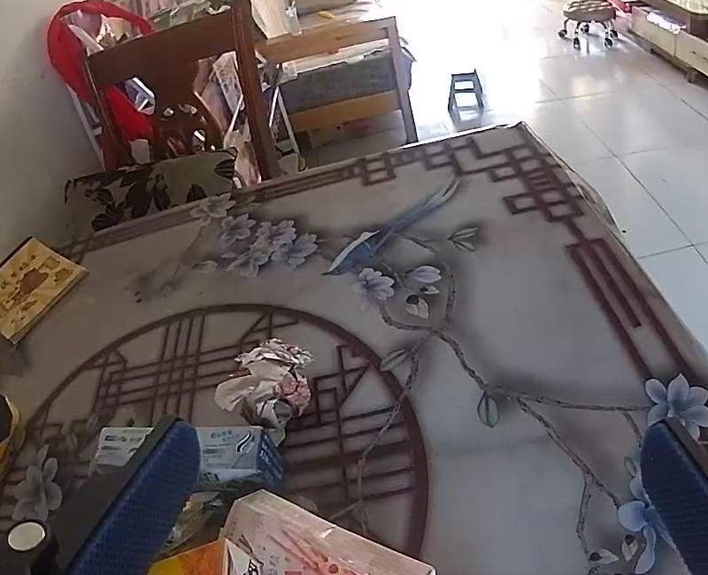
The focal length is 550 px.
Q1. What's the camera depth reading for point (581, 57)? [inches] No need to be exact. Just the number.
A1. 108

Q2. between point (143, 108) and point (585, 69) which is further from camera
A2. point (585, 69)

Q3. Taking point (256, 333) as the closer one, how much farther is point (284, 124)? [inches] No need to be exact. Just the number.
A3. 60

